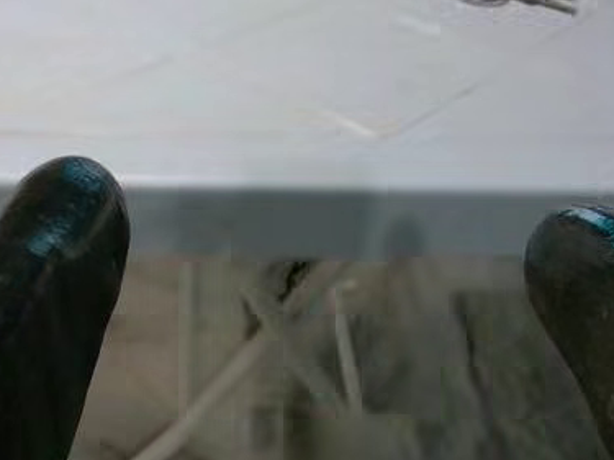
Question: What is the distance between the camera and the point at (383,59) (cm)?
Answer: 33.3 cm or so.

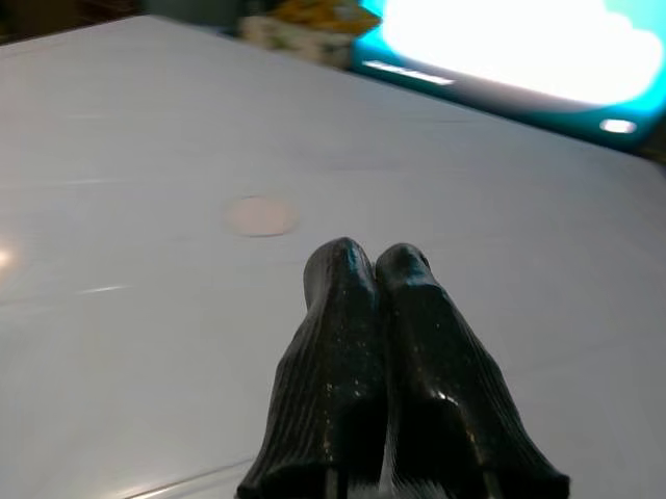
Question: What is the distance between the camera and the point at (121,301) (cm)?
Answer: 20.6 cm or so.

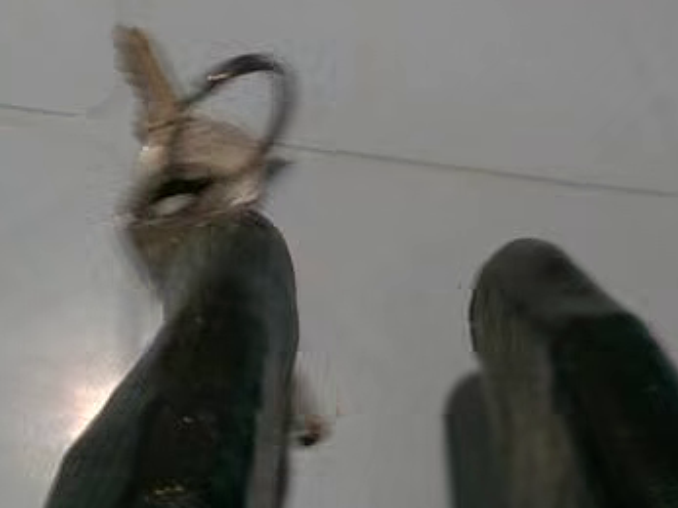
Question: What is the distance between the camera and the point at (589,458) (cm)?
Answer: 6.8 cm or so.

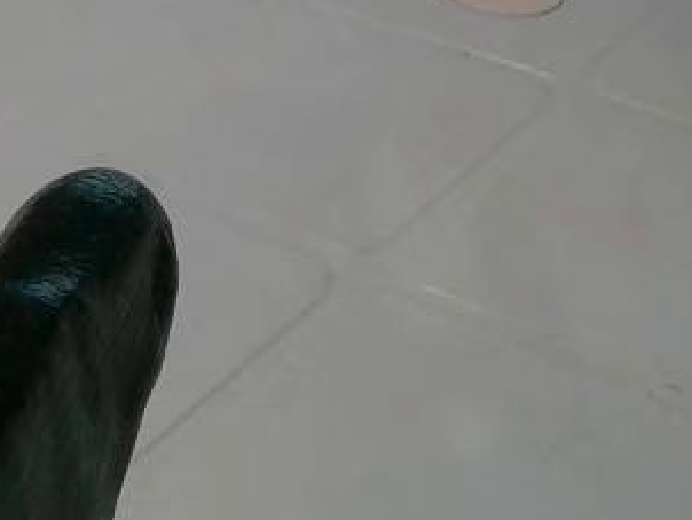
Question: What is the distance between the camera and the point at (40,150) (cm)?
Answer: 24.5 cm or so.

